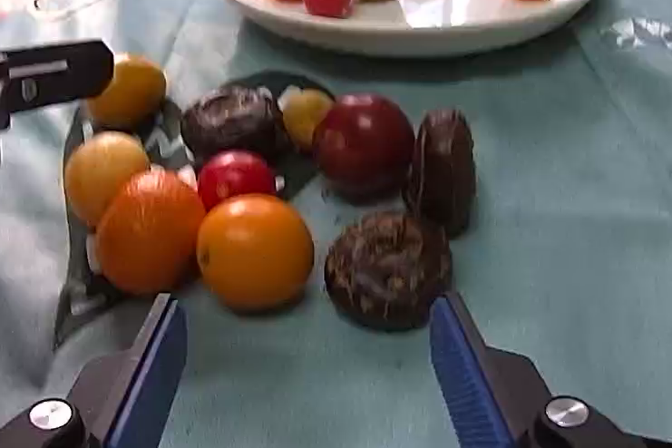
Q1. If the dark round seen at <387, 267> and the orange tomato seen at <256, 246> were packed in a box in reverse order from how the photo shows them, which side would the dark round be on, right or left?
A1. left

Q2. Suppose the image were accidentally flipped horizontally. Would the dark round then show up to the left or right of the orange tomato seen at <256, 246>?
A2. left

